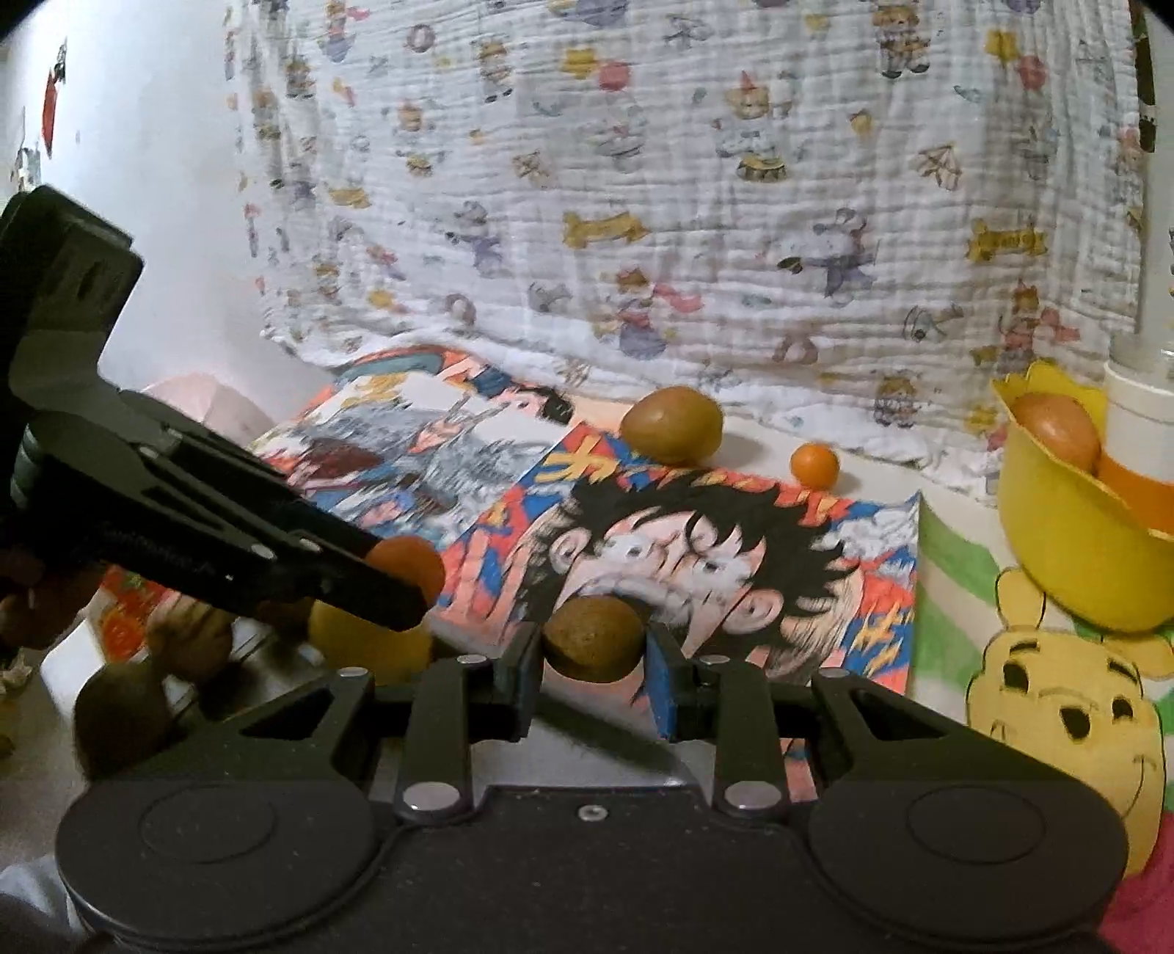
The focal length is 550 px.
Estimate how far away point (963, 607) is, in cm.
25.3
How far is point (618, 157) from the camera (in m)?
0.358
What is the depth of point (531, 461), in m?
0.404
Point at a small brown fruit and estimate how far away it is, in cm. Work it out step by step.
Location: (595, 637)
Opposite edges: (594, 596), (594, 682)
Size in pixels = 682 - 596 = 86 px
True size: about 2.3 cm
Distance from the camera = focal length * true size / size in pixels = 550 * 2.3 / 86 = 14.7 cm
